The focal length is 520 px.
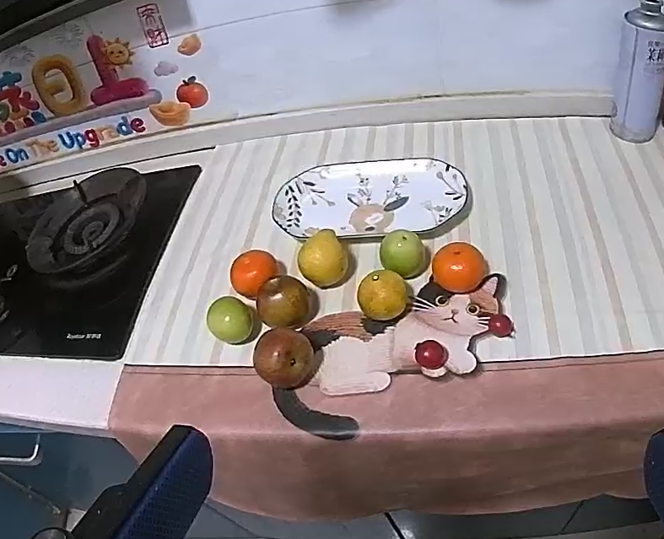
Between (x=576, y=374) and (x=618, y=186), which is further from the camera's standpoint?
(x=618, y=186)

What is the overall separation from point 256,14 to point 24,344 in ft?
2.077

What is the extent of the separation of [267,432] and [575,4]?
74.1 centimetres

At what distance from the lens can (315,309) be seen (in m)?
0.646

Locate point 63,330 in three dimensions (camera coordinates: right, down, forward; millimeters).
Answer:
(-416, 88, 723)

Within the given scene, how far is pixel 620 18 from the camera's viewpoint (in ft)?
2.169

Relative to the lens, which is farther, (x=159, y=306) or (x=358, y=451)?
(x=159, y=306)

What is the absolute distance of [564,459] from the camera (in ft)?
1.685

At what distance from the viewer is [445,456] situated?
1.721ft

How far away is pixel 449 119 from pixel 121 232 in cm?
57.6

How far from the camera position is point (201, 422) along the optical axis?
57.4 cm

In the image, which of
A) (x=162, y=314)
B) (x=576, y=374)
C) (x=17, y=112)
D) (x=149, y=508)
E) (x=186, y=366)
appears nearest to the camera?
(x=149, y=508)

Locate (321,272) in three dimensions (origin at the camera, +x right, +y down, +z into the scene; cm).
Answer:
(-1.3, 0.4, 63.6)

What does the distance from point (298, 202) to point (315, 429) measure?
35.8cm

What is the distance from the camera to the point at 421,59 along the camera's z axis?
0.790m

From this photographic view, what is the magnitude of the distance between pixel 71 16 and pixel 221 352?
0.579m

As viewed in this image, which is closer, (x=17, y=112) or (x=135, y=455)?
(x=135, y=455)

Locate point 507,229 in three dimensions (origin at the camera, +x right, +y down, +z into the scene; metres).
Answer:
(0.232, -0.055, 0.665)

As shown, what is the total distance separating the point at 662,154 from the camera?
702mm

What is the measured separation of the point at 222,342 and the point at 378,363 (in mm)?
203

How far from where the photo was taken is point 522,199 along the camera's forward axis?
0.697 m

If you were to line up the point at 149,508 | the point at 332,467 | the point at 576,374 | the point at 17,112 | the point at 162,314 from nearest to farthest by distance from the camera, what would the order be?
1. the point at 149,508
2. the point at 576,374
3. the point at 332,467
4. the point at 162,314
5. the point at 17,112

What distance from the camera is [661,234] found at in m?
0.600
